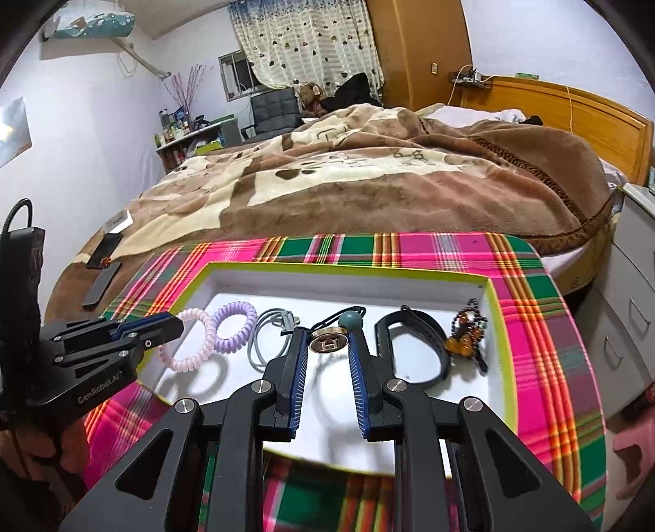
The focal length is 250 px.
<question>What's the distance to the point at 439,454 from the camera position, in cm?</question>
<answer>Approx. 4.3 cm.</answer>
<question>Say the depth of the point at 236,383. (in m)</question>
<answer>Approx. 0.178 m.</answer>
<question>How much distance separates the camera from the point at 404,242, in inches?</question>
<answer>Approx. 11.2 in.</answer>
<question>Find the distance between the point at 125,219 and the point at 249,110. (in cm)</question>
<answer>Approx. 201.6 cm.</answer>
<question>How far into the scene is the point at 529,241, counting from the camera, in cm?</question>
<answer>Approx. 37.1 cm.</answer>
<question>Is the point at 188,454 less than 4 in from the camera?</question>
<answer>Yep.</answer>
